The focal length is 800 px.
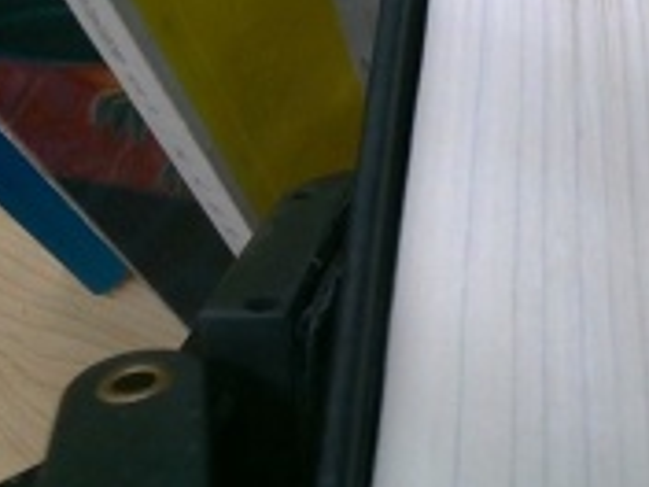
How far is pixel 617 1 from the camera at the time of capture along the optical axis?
0.253ft

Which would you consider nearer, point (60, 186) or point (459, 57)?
point (459, 57)

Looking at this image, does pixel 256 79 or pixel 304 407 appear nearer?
pixel 304 407

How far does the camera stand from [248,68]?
0.15m

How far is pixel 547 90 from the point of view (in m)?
0.07

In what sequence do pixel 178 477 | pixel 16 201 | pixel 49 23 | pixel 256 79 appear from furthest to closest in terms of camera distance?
1. pixel 16 201
2. pixel 49 23
3. pixel 256 79
4. pixel 178 477

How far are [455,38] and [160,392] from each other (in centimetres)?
4.3

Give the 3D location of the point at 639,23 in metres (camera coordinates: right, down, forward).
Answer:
(0.032, -0.022, 0.075)

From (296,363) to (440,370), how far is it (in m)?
0.02

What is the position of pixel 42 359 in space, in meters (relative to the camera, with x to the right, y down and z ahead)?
(-0.098, 0.040, 0.318)

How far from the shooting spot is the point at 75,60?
192 millimetres

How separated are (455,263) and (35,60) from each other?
0.477ft

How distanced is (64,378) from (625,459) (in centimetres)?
27.8

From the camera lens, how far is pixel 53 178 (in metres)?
0.21

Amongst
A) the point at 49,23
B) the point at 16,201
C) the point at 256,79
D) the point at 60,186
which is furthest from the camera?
the point at 16,201

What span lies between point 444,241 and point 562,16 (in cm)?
2.7

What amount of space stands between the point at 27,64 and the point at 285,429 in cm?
13.7

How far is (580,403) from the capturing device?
0.204ft

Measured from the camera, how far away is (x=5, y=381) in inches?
12.48

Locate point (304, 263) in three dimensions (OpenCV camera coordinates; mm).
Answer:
(-2, 2, 86)

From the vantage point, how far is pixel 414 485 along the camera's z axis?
64mm

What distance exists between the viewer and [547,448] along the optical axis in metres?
0.06
